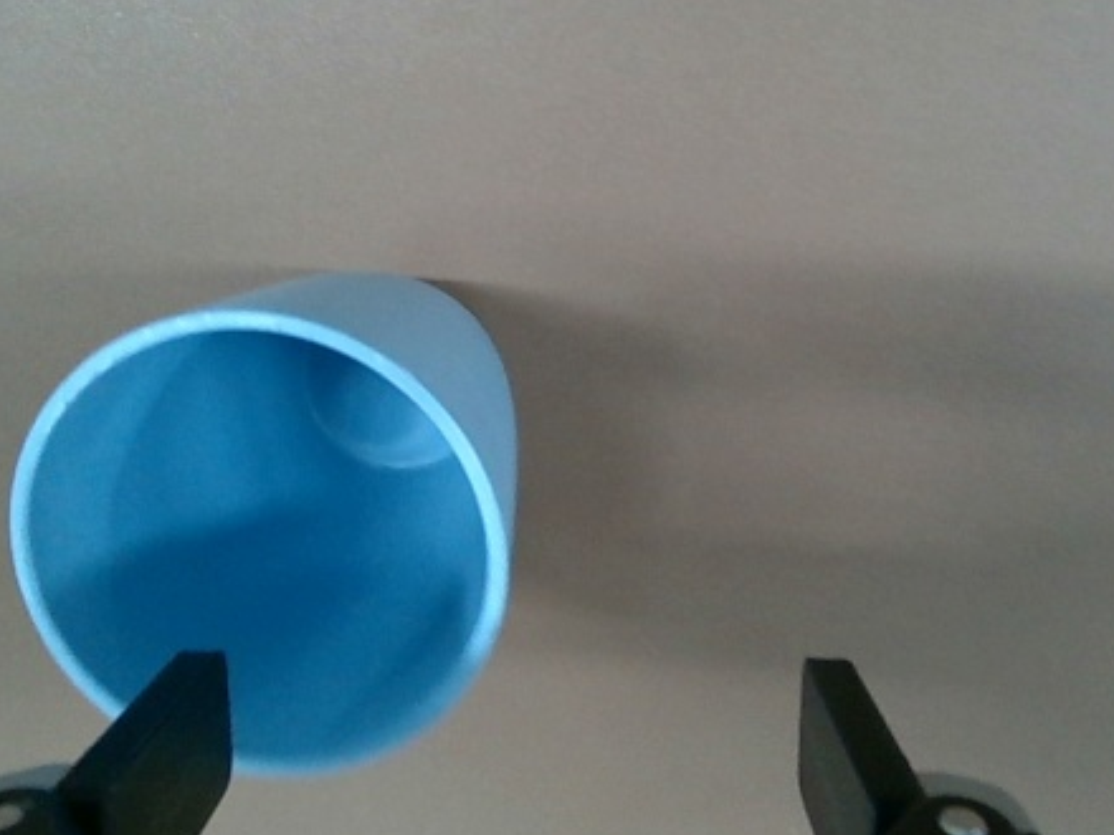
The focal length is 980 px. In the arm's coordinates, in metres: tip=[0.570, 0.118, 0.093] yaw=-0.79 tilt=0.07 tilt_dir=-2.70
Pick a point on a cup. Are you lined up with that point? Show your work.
Cup: at (267, 517)
Spot straight below the gripper: (553, 482)
Error right in the picture ≈ -0.064 m
Error up in the picture ≈ 0.005 m, after correcting for the viewing angle (in raw pixels, the point is below the landing spot)
Picture right, in the arm's axes = (cos(yaw), sin(yaw)) = (cos(-0.79), sin(-0.79)) = (0.704, -0.710)
Picture up, in the arm's axes = (-sin(yaw), cos(yaw)) = (0.710, 0.704)
Move = error right × picture right + error up × picture up = -0.064 × (0.704, -0.710) + 0.005 × (0.710, 0.704) = (-0.042, 0.049) m
Target = tip + move = (0.570, 0.118) + (-0.042, 0.049) = (0.528, 0.167) m
Length of the move = √((-0.042)² + 0.049²) = 0.065 m
Lined up (within 0.02 m)? 0.065 ≥ 0.02, so no
